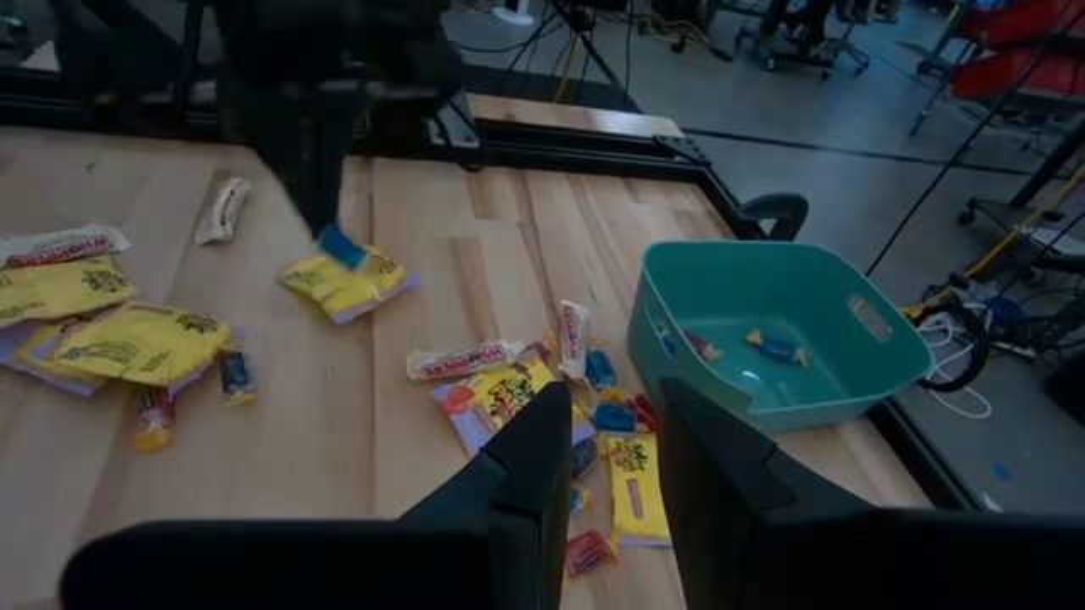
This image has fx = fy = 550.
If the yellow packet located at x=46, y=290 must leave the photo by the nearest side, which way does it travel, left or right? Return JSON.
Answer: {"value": "left"}
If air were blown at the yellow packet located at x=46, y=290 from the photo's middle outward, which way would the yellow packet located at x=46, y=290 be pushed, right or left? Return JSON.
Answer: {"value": "left"}
